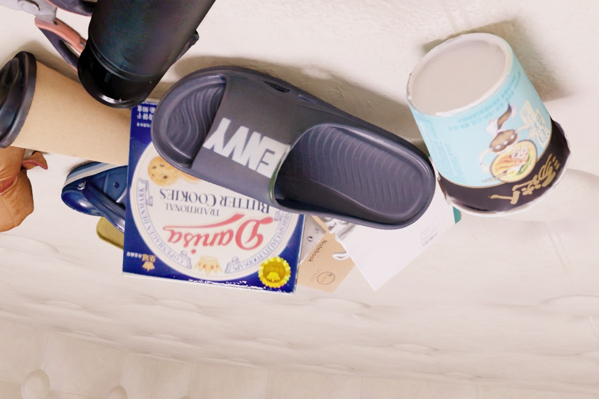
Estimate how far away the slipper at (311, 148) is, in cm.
49.6
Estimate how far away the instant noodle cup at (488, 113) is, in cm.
45.0
